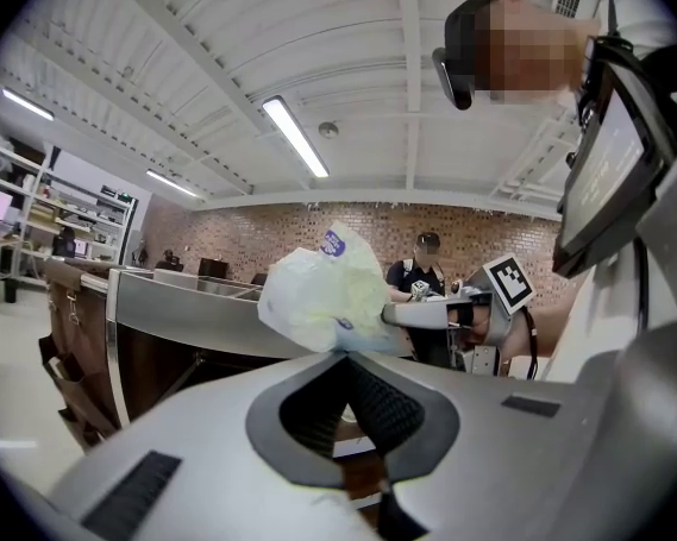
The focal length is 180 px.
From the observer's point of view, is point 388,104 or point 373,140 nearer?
point 388,104

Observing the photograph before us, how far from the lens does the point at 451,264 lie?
2058 mm

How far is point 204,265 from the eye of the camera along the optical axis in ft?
8.473

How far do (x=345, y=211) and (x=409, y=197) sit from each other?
93.3cm

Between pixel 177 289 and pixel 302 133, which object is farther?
pixel 302 133

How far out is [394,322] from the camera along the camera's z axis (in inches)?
7.89

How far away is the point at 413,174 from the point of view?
201.6cm

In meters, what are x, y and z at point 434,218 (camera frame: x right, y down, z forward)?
(1.305, -0.701, 2.206)

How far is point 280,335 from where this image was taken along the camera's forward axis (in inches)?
9.67

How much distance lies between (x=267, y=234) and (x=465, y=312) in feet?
9.556

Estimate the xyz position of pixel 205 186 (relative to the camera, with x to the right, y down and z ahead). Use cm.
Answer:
(-273.0, -171.6, 294.3)

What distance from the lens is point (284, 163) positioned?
2.305 meters

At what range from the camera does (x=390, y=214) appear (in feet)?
7.791

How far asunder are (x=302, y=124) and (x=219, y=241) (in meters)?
2.522

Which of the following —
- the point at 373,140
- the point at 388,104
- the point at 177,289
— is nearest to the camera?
the point at 177,289

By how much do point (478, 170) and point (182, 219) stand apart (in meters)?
5.632

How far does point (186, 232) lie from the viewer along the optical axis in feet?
10.846

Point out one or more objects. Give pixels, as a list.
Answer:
- package (320,295)
